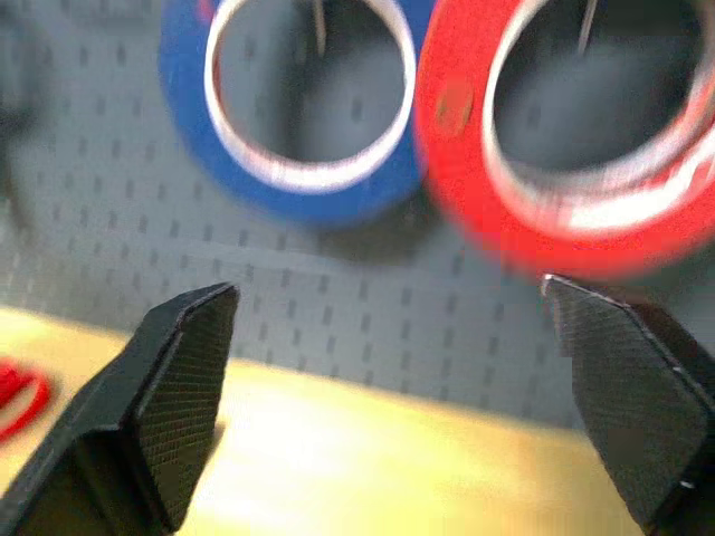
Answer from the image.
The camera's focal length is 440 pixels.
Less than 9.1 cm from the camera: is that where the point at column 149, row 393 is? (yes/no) yes
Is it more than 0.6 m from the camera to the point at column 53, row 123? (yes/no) no
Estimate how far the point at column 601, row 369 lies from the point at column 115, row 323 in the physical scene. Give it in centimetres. Approximately 35.6 cm.
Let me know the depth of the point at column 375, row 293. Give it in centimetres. 25.1 cm, roughly.
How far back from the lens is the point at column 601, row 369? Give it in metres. Estimated at 0.081 m.
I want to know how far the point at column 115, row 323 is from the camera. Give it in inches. Looks like 13.7 in.
